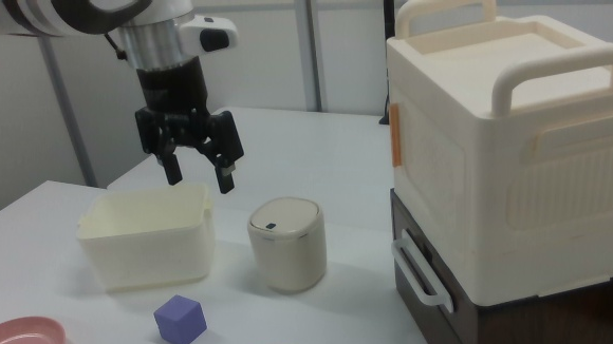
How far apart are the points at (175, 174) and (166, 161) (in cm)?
2.5
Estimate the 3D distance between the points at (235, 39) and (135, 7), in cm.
12.1
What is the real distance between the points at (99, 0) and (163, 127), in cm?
19.7
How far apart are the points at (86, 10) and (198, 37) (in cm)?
13.8
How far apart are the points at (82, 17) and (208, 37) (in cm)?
15.0
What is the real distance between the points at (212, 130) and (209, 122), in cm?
1.3
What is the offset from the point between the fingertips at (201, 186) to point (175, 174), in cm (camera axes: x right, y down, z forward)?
-3.7, -1.7, 1.8
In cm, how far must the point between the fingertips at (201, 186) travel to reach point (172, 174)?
4.5
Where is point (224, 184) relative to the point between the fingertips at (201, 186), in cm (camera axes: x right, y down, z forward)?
3.5, 0.1, -3.8
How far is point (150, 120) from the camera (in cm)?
82.2
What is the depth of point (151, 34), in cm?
69.8
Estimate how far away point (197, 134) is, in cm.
77.9
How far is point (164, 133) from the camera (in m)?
0.798
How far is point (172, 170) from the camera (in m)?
0.854
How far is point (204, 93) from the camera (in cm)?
76.7
